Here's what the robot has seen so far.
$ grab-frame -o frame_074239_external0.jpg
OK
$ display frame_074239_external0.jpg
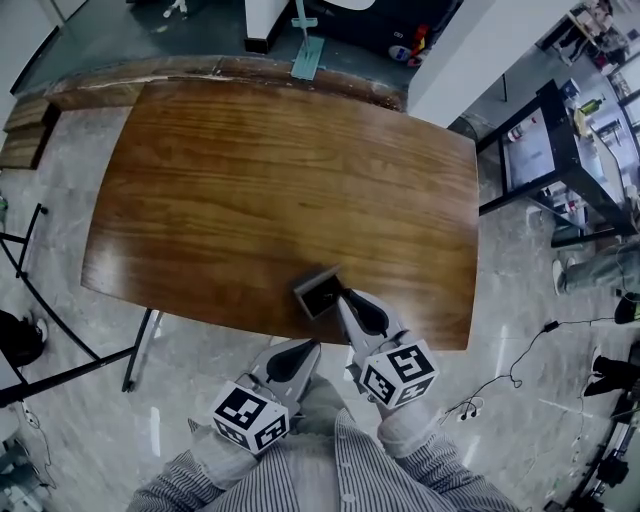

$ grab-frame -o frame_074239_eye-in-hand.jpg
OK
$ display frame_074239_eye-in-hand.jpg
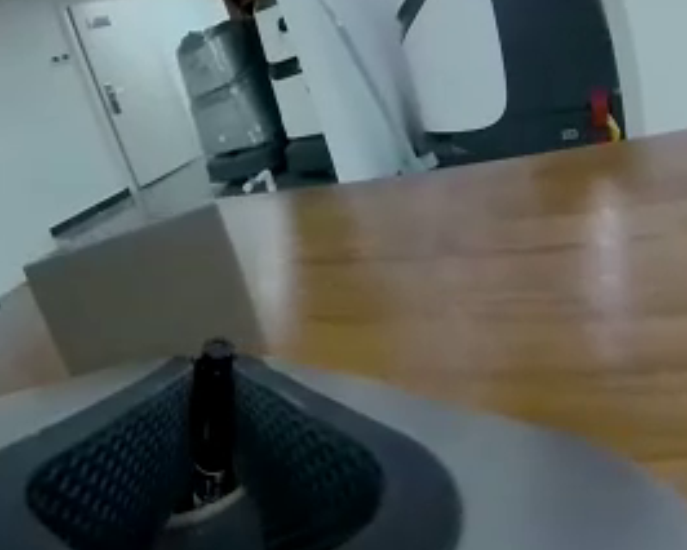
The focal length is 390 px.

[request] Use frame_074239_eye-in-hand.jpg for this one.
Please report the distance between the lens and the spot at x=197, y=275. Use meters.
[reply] 0.133 m
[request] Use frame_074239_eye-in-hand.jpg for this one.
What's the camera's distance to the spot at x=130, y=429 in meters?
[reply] 0.080 m
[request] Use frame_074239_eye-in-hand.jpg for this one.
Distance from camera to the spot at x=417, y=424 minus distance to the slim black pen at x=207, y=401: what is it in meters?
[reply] -0.021 m
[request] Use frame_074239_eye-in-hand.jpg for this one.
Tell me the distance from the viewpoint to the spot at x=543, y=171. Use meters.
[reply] 0.450 m
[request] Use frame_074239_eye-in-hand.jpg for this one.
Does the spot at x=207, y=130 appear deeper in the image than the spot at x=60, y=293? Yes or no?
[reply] yes
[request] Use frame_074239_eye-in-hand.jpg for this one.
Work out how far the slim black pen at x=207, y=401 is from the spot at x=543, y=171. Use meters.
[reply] 0.459 m
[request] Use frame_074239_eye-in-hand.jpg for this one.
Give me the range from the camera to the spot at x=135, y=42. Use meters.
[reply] 2.857 m
